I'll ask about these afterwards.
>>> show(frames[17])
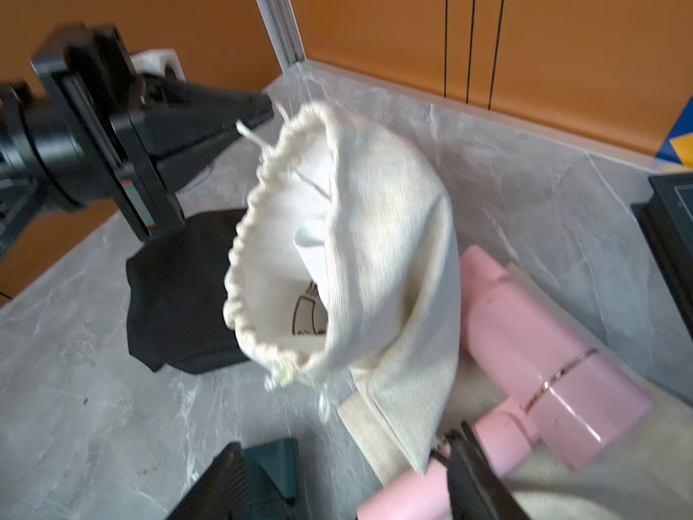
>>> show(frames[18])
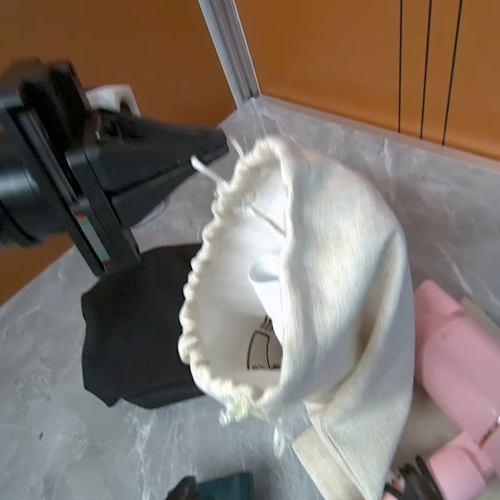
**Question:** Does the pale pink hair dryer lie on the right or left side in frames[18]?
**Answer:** right

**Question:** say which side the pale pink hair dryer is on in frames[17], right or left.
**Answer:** right

